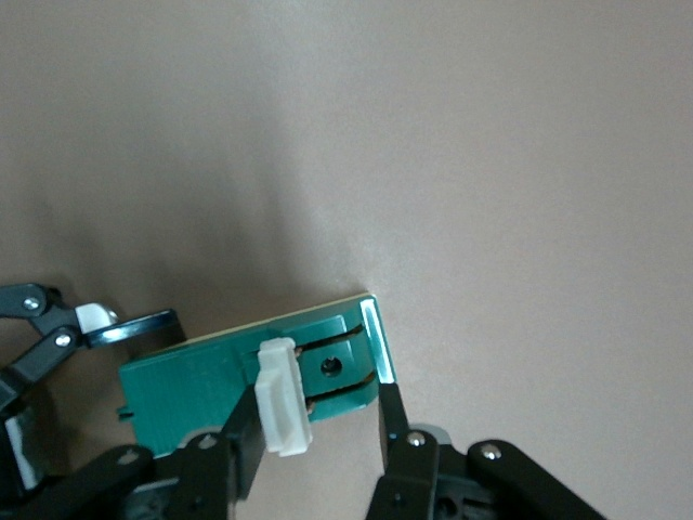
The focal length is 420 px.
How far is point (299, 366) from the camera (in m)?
0.173
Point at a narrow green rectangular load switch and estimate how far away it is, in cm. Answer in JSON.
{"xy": [184, 389], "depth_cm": 18.4}
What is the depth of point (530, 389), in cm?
23.5
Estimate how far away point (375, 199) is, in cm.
22.4
